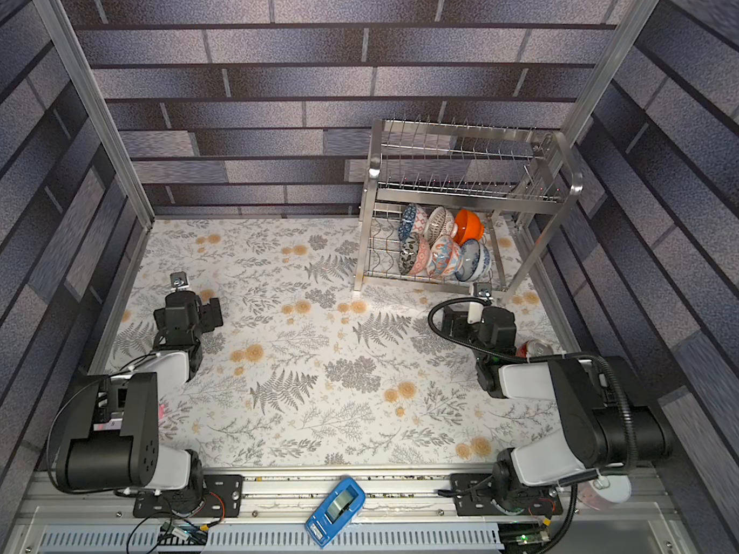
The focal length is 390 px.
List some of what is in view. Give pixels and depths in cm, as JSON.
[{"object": "red blue floral bowl", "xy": [445, 255], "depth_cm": 107.6}, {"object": "blue floral rim bowl", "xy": [472, 261], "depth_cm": 106.3}, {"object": "orange bowl", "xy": [468, 226], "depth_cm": 106.1}, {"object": "black white floral bowl", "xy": [407, 248], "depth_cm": 109.4}, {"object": "blue dotted pattern bowl", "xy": [409, 215], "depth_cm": 116.1}, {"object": "white lattice pattern bowl", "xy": [435, 221], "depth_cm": 115.8}]
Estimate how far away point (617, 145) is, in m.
0.886
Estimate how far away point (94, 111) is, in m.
0.961
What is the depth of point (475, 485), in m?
0.762
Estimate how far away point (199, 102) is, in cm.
98.2
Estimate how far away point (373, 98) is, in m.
0.984
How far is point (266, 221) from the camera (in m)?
1.232
